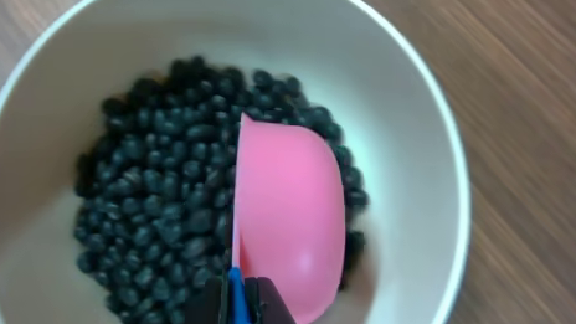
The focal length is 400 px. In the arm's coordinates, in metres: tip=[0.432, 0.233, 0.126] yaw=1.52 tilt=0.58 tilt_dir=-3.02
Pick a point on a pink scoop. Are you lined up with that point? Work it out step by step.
Pink scoop: pixel (289, 225)
Spot straight below the gripper: (268, 245)
Gap right in the image ≈ 0.012 m
Gap up in the image ≈ 0.016 m
Image right, in the arm's axes = (cos(yaw), sin(yaw)) = (cos(1.52), sin(1.52)) = (0.051, 0.999)
Image up, in the arm's axes = (-sin(yaw), cos(yaw)) = (-0.999, 0.051)
Move = gap right × image right + gap up × image up = 0.012 × (0.051, 0.999) + 0.016 × (-0.999, 0.051) = (-0.015, 0.013) m
Goal = tip + move = (0.432, 0.233) + (-0.015, 0.013) = (0.417, 0.246) m
Length of the move = √((-0.015)² + 0.013²) = 0.01985 m
Lined up (within 0.02 m)? 0.01985 < 0.02, so yes
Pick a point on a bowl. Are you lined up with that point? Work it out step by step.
Bowl: pixel (412, 163)
Spot straight below the gripper: (268, 245)
Gap right in the image ≈ 0.056 m
Gap up in the image ≈ 0.037 m
Image right, in the arm's axes = (cos(yaw), sin(yaw)) = (cos(1.52), sin(1.52)) = (0.051, 0.999)
Image up, in the arm's axes = (-sin(yaw), cos(yaw)) = (-0.999, 0.051)
Move = gap right × image right + gap up × image up = 0.056 × (0.051, 0.999) + 0.037 × (-0.999, 0.051) = (-0.034, 0.058) m
Goal = tip + move = (0.432, 0.233) + (-0.034, 0.058) = (0.398, 0.291) m
Length of the move = √((-0.034)² + 0.058²) = 0.067 m
Lined up (within 0.02 m)? 0.067 ≥ 0.02, so no
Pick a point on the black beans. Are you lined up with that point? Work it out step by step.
Black beans: pixel (152, 225)
Spot straight below the gripper: (268, 245)
Gap right in the image ≈ -0.049 m
Gap up in the image ≈ 0.013 m
Image right, in the arm's axes = (cos(yaw), sin(yaw)) = (cos(1.52), sin(1.52)) = (0.051, 0.999)
Image up, in the arm's axes = (-sin(yaw), cos(yaw)) = (-0.999, 0.051)
Move = gap right × image right + gap up × image up = -0.049 × (0.051, 0.999) + 0.013 × (-0.999, 0.051) = (-0.015, -0.048) m
Goal = tip + move = (0.432, 0.233) + (-0.015, -0.048) = (0.417, 0.185) m
Length of the move = √((-0.015)² + (-0.048)²) = 0.050 m
Lined up (within 0.02 m)? 0.050 ≥ 0.02, so no
